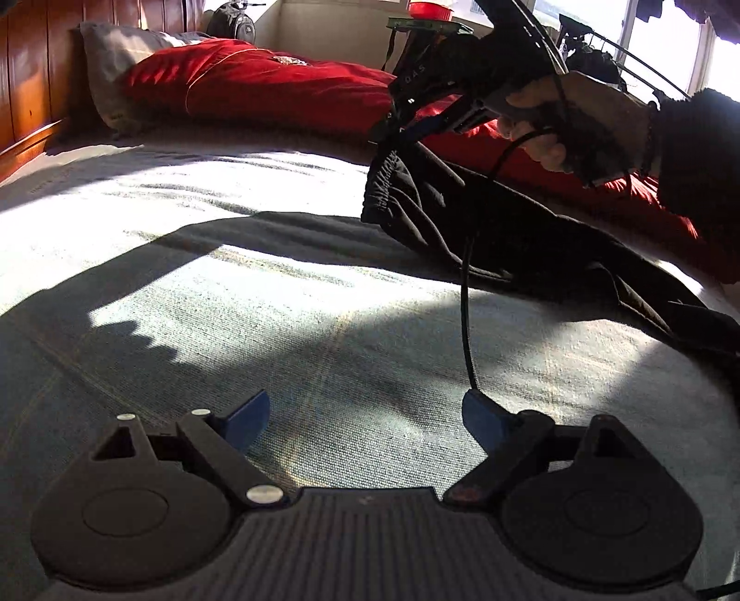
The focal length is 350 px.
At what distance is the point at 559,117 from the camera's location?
181 millimetres

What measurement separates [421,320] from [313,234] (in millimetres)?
137

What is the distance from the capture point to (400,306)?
0.852 feet

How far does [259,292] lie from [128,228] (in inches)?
6.96

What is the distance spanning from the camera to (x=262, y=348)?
0.676 ft

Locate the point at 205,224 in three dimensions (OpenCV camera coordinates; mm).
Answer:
(-156, -85, 301)

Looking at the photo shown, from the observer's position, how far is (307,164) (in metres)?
0.465

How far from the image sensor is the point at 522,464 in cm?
6.9

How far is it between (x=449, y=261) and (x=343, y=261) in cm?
9.8

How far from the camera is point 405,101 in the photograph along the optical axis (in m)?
0.242

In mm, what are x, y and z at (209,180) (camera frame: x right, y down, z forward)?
(-198, -166, 380)

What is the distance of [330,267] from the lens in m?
0.281

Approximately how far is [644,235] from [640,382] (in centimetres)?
58.3

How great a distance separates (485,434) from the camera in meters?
0.117

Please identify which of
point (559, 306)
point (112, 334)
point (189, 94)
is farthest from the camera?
point (189, 94)

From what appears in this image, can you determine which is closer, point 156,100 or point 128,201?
point 128,201

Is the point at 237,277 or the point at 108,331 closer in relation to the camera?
the point at 108,331

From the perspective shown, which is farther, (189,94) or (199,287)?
(189,94)

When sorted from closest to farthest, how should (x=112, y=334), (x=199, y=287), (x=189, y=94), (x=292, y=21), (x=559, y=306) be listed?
(x=112, y=334) < (x=199, y=287) < (x=559, y=306) < (x=189, y=94) < (x=292, y=21)

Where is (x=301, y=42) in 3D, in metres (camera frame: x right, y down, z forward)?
(-0.443, -1.823, 1.775)

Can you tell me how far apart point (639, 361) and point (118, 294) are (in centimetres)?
46.8

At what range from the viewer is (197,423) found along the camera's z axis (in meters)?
0.088

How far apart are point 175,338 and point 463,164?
553 millimetres
